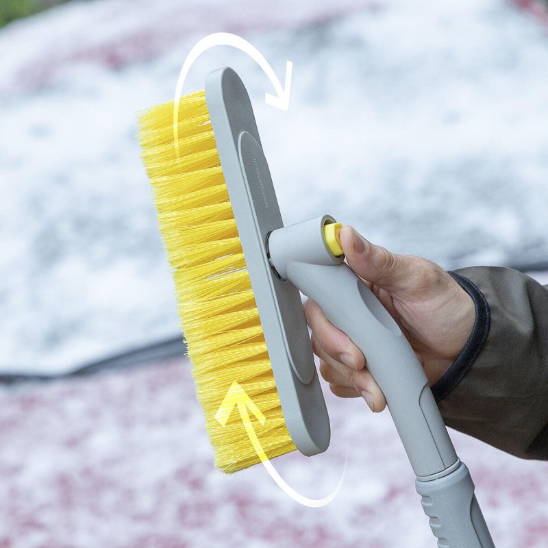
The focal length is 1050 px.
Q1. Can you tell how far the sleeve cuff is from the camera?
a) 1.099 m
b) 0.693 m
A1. b

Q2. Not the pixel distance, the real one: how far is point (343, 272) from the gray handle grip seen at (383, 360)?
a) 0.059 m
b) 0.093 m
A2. a

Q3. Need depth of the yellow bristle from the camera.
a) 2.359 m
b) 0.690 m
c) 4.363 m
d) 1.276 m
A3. b

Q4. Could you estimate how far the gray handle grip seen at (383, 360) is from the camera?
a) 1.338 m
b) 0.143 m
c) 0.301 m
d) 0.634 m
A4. d

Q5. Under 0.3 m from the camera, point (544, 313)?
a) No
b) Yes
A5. a

